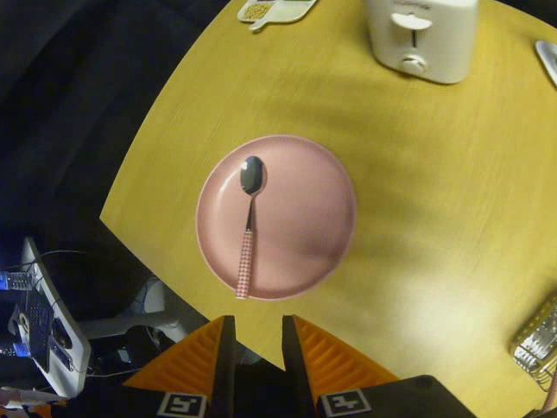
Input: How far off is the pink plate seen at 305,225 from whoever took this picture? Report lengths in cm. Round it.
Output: 32
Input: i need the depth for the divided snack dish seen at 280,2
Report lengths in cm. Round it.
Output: 40
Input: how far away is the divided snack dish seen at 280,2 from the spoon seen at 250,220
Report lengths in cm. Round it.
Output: 47
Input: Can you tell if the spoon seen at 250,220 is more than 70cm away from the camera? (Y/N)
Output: N
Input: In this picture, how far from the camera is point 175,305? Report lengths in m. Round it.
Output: 1.20
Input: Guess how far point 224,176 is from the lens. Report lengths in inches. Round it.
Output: 14
